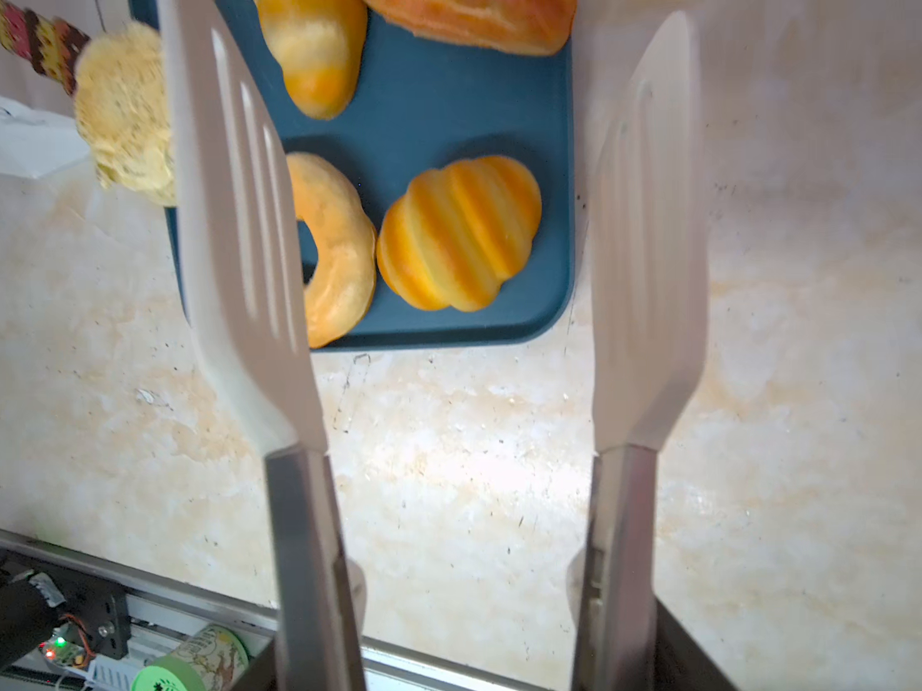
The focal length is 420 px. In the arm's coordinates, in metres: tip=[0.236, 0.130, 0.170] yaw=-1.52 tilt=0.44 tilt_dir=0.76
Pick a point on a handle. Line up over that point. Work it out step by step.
Handle: pixel (322, 680)
Going straight down, the gripper lands at: (549, 419)
Offset right in the image: about -0.009 m
Offset up in the image: about 0.014 m (measured parallel to the ground, though from here the point appears below the landing spot)
Image right, in the arm's axes = (cos(yaw), sin(yaw)) = (cos(-1.52), sin(-1.52)) = (0.051, -0.999)
Image up, in the arm's axes = (-sin(yaw), cos(yaw)) = (0.999, 0.051)
Move = offset right * image right + offset up * image up = -0.009 * (0.051, -0.999) + 0.014 * (0.999, 0.051) = (0.014, 0.010) m
Goal = tip + move = (0.236, 0.130) + (0.014, 0.010) = (0.250, 0.140) m
Length of the move = sqrt(0.014^2 + 0.010^2) = 0.017 m
Lined up already (within 0.02 m)? 0.017 < 0.02, so yes
